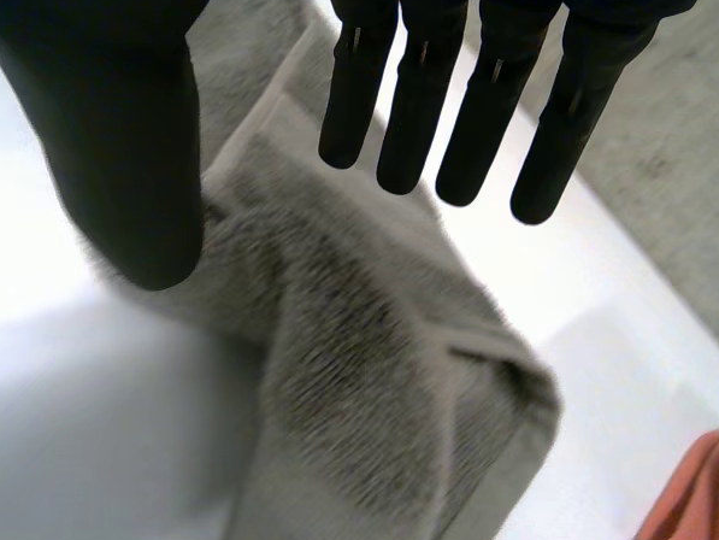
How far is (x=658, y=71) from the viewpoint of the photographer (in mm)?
541

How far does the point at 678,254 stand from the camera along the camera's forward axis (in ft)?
1.813

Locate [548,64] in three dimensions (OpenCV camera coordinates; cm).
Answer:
(24.5, -26.7, 60.7)

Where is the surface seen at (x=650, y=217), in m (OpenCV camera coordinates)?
(0.350, -0.063, 0.565)

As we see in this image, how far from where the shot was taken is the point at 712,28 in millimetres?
499

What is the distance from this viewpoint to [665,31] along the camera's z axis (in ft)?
1.730

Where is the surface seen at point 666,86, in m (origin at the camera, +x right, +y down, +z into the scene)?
(0.353, -0.211, 0.537)

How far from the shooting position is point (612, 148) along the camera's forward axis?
1.908 feet

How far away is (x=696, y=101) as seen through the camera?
51.9 centimetres

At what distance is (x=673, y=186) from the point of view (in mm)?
541

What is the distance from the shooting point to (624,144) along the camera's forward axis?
0.571 m

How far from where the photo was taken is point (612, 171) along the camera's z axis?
58.6 centimetres
